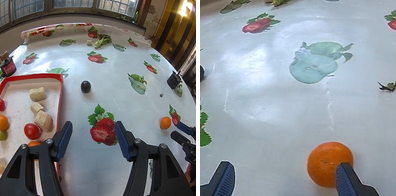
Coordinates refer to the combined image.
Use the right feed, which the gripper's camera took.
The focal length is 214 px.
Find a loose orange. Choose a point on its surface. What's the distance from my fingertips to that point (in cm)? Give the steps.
Where the fingertips would meet: pixel (285, 169), depth ≈ 12.9 cm
Loose orange: pixel (329, 164), depth ≈ 14.7 cm
Forward = object depth - fingertip depth = 14.7 - 12.9 = 1.8 cm
Right of the fingertips ≈ 3.1 cm
Down from the fingertips ≈ 0.2 cm
Total distance = √(forward² + right² + down²) = √(1.8² + 3.1² + 0.2²) = 3.6 cm
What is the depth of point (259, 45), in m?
0.331
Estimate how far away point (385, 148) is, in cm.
17.2
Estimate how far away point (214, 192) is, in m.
0.087
